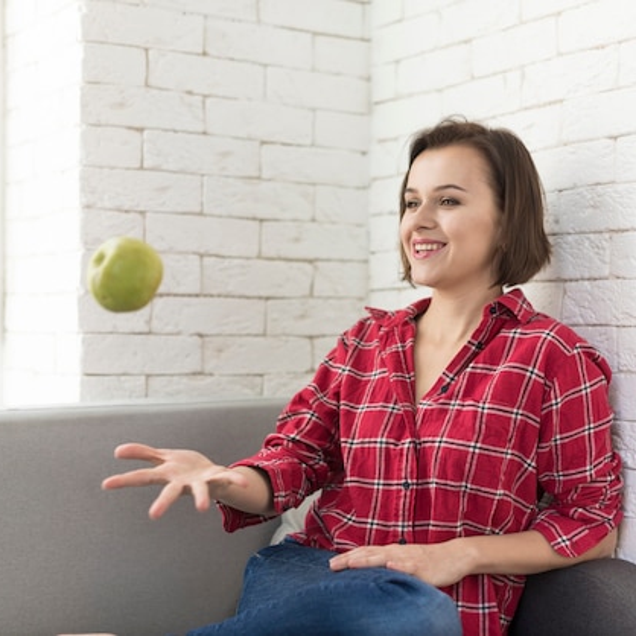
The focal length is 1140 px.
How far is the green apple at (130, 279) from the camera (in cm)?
153.3
